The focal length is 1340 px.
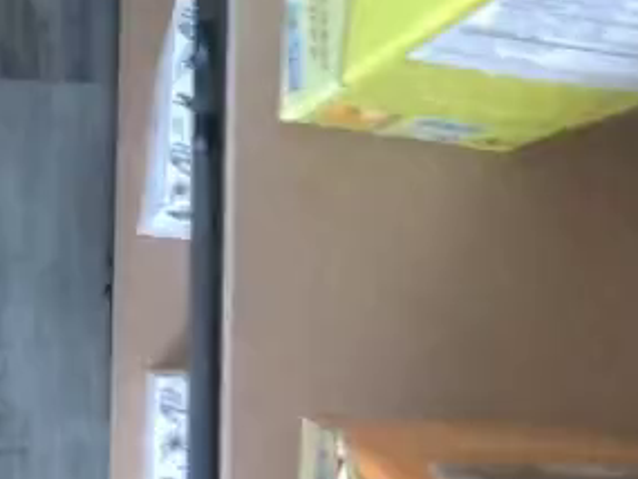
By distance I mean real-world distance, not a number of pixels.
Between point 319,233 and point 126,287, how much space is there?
0.66 metres

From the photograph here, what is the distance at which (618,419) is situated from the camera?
0.28 m

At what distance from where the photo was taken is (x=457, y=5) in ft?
0.57

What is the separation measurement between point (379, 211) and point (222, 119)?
0.124ft

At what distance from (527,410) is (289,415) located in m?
0.05

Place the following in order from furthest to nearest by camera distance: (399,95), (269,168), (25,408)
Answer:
1. (25,408)
2. (269,168)
3. (399,95)

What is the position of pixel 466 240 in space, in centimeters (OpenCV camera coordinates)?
(3.0, 0.0, 27.7)

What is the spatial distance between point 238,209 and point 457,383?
0.06m

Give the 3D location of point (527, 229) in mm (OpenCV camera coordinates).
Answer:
(43, -2, 280)

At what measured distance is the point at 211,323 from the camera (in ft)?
0.93

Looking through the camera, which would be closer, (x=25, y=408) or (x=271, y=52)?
(x=271, y=52)

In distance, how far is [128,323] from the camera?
91.2cm

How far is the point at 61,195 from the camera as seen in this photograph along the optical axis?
0.98 meters

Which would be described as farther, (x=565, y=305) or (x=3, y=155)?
(x=3, y=155)

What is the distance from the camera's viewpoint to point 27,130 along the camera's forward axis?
97.9 centimetres

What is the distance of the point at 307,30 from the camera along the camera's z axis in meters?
0.25

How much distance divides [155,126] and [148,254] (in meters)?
0.11

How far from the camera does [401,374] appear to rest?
27.3cm

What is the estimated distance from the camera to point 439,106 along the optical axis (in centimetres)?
23.8

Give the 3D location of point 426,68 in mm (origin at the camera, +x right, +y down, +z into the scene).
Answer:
(17, -27, 210)

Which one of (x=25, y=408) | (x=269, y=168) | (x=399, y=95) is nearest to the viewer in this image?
(x=399, y=95)
